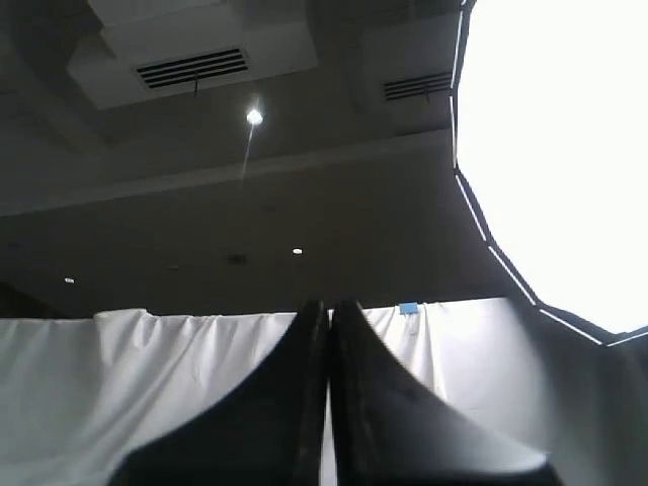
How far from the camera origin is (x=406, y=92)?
2574mm

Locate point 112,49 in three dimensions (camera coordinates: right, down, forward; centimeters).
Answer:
(-97.8, -80.6, 233.7)

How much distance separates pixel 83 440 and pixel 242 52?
1.683 m

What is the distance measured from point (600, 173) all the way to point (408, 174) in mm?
1942

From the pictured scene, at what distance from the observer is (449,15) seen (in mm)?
2258

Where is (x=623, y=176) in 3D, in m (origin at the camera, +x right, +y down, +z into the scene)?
(0.495, -0.076, 0.833)

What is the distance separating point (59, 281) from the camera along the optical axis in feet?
13.974

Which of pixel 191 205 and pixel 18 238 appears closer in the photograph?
pixel 191 205

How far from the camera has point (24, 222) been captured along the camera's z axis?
142.20 inches

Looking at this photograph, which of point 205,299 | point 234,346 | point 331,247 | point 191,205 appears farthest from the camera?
point 205,299

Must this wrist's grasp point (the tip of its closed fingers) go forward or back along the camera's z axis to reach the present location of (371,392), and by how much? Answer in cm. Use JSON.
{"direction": "back", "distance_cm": 4.5}

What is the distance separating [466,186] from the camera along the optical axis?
1.427 meters

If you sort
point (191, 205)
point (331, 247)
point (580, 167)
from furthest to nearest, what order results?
1. point (331, 247)
2. point (191, 205)
3. point (580, 167)

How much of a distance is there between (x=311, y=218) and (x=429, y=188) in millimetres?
782

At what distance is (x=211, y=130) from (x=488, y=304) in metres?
2.105

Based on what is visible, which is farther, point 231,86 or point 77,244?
point 77,244

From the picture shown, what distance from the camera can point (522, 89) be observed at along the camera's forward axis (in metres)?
1.075

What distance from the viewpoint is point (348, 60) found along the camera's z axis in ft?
8.166

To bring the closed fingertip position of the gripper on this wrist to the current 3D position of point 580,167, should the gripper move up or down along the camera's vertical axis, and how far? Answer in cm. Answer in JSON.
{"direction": "up", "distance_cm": 13.6}

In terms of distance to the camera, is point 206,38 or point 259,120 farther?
point 259,120

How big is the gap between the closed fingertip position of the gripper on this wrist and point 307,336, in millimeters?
27

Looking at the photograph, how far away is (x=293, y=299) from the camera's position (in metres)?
4.038

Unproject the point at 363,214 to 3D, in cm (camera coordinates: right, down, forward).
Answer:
(25.4, -5.3, 311.7)

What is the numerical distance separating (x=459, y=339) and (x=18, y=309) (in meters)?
4.447

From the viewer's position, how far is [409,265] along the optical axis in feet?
11.446

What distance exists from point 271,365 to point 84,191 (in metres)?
3.649

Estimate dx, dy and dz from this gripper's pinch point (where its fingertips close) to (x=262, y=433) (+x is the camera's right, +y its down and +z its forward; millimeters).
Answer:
(-9, -8, -59)
